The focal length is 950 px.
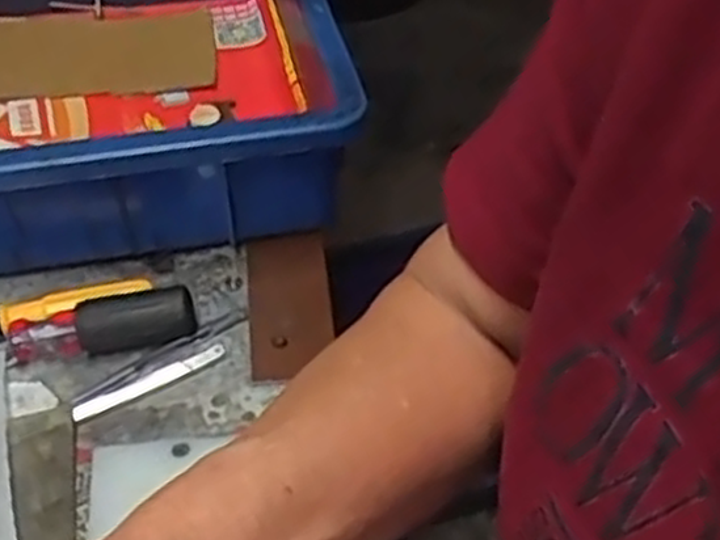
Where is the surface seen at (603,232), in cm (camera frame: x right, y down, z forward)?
(6.2, -1.0, 24.1)

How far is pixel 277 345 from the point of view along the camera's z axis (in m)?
0.428

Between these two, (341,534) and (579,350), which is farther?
(341,534)

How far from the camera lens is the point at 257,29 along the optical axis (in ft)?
2.091

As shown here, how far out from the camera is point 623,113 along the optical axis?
0.229m

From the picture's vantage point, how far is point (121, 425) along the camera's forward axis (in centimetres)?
39.7

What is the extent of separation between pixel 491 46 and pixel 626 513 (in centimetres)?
208.9

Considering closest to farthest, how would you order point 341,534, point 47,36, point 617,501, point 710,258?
point 710,258 < point 617,501 < point 341,534 < point 47,36

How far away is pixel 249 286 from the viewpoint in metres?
0.455

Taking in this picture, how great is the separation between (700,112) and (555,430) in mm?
99

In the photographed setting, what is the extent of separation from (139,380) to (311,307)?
8.5 centimetres

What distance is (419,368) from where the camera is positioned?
0.338 metres

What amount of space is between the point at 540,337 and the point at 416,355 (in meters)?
0.081

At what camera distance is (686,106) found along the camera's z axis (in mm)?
216

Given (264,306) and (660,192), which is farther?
(264,306)

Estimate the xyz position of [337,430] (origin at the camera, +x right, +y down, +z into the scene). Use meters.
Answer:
(-0.008, 0.054, 0.318)

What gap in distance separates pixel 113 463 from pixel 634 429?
0.217 meters

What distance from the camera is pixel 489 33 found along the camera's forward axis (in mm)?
2227

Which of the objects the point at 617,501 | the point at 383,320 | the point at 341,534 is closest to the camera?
the point at 617,501

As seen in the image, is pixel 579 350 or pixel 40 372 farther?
pixel 40 372

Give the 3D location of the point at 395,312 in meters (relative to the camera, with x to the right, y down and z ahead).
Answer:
(0.013, 0.016, 0.356)

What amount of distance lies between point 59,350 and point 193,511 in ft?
0.551

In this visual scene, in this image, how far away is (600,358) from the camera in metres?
0.249
